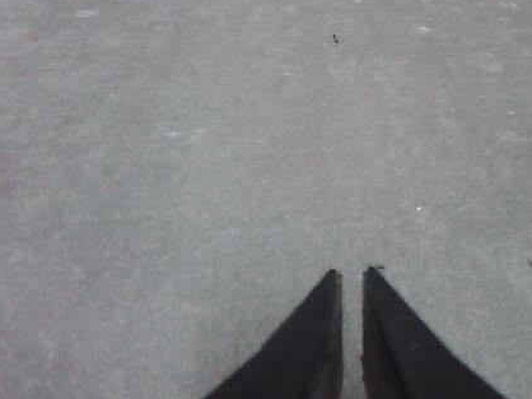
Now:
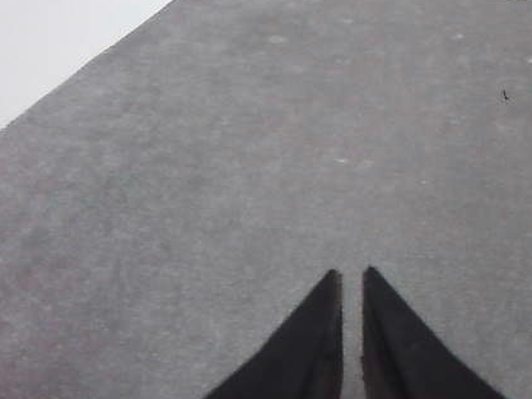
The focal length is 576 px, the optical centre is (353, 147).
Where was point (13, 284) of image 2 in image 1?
out of view
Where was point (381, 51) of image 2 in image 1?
[204, 11]
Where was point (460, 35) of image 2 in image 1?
out of view
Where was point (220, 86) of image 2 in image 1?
[24, 75]
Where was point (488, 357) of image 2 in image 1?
hidden
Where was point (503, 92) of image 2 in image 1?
[333, 36]
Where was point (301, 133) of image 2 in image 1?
[123, 112]
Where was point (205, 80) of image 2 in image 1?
[5, 72]
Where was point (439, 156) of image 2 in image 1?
[274, 111]
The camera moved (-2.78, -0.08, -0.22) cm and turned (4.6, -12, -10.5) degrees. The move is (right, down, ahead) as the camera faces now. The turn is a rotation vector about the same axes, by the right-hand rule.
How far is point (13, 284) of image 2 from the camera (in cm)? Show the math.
Match in image 1: out of view, so can't triangulate
Depth ~ 27.5 cm
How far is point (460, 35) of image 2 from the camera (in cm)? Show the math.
Match in image 1: out of view, so can't triangulate
Depth ~ 58.0 cm
